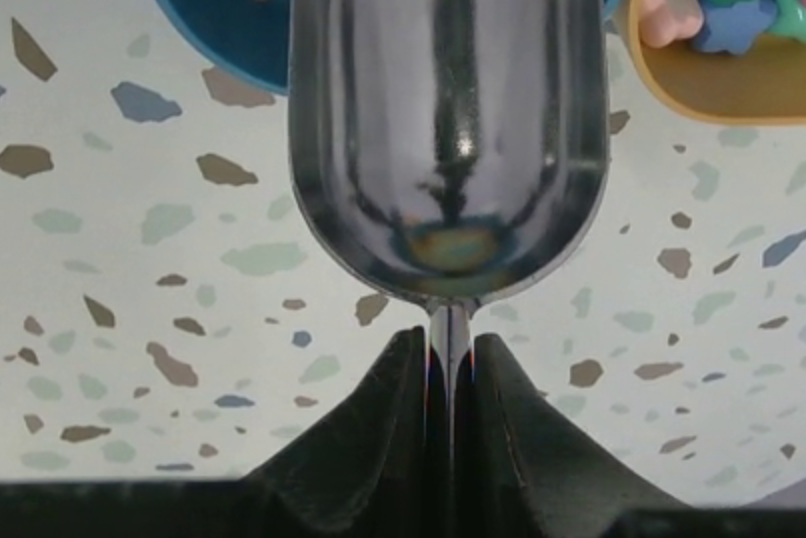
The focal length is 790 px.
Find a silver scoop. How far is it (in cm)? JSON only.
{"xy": [449, 55], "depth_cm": 11.7}
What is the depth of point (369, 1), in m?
0.117
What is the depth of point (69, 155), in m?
0.232
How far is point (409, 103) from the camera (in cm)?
11.7
